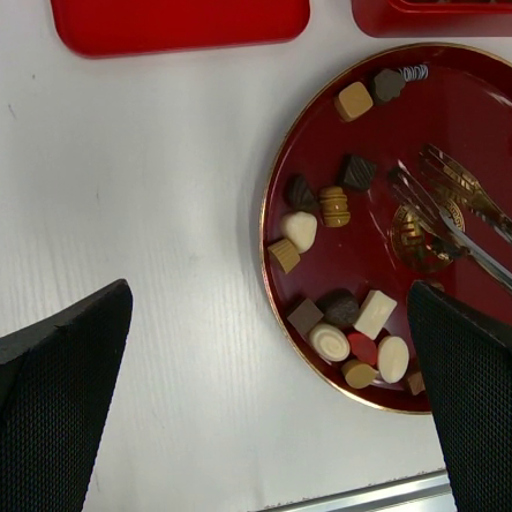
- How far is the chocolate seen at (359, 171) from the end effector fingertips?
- 23.2 centimetres.
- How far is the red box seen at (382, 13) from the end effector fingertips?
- 27.0 centimetres.
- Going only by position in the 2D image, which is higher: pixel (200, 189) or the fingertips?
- Pixel (200, 189).
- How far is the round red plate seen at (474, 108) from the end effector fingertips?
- 32.1 centimetres.
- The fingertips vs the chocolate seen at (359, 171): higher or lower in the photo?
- Lower.
